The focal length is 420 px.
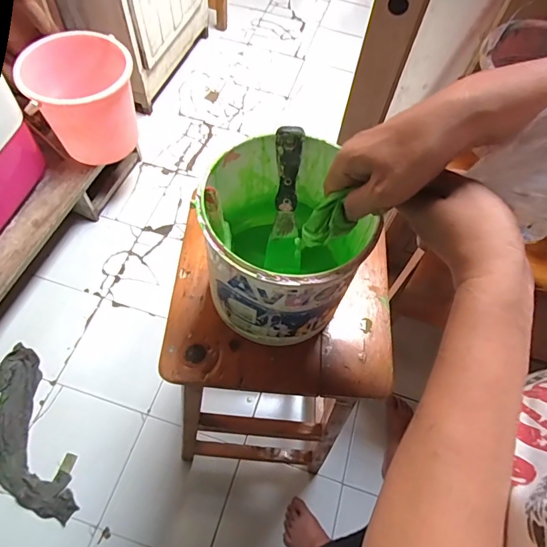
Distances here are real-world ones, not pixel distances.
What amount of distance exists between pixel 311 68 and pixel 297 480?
192.2 centimetres

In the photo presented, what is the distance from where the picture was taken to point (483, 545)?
0.24 m

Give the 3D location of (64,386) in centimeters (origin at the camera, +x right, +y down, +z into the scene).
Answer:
(-63.6, 34.3, 127.9)

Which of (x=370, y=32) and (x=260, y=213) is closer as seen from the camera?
(x=260, y=213)

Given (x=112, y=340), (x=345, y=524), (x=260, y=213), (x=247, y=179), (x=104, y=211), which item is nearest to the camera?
(x=247, y=179)

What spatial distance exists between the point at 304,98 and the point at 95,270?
1353 millimetres

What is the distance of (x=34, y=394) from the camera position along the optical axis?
4.158ft

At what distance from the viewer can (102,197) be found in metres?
1.58

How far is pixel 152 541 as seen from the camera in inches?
43.21

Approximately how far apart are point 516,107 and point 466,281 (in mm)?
113

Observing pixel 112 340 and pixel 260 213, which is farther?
pixel 112 340

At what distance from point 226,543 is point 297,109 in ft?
6.04

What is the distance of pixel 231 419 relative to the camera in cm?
82.9

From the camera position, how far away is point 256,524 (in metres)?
1.14

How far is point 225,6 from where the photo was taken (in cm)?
232.3

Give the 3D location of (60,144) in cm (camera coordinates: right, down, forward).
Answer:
(-73.7, -44.5, 144.7)

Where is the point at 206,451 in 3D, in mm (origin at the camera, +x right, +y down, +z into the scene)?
(-173, 459, 1086)

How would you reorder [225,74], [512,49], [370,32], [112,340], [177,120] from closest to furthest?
[512,49]
[370,32]
[112,340]
[177,120]
[225,74]

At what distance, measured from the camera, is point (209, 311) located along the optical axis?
54.2cm

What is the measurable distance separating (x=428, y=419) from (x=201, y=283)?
0.36 meters

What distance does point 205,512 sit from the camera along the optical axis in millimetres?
1144

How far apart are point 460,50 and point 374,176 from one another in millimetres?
796
